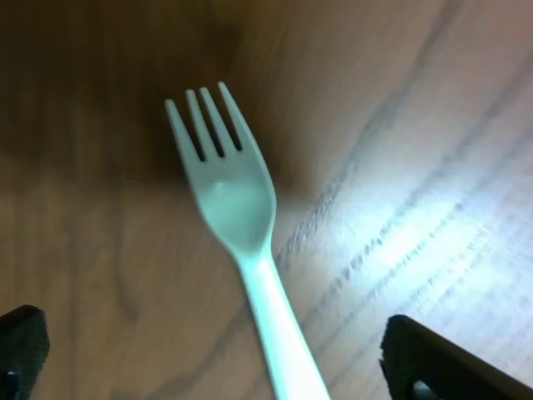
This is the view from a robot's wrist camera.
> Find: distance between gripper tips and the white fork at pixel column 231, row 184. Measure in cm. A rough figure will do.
about 5 centimetres
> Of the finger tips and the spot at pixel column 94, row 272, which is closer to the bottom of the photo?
the finger tips
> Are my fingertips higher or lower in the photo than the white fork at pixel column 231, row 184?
lower
